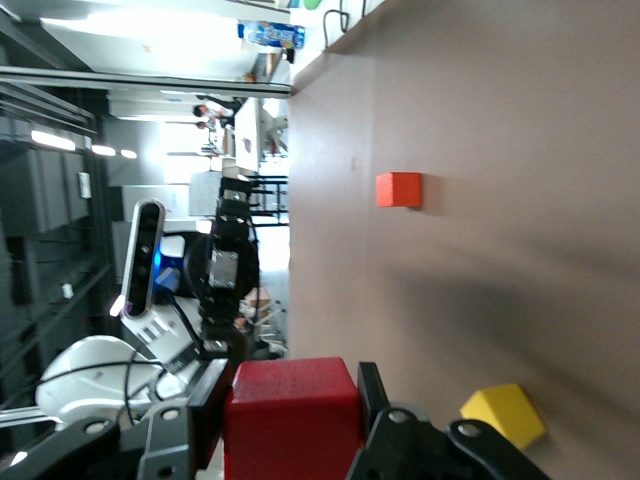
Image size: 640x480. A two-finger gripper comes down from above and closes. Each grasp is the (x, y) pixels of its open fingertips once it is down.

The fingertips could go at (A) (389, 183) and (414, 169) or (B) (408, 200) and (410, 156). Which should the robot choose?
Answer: A

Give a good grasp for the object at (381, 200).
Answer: [[400, 165], [403, 215]]

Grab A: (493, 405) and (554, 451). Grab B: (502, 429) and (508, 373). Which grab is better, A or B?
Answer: B

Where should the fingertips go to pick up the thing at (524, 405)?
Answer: [[492, 423], [508, 381]]

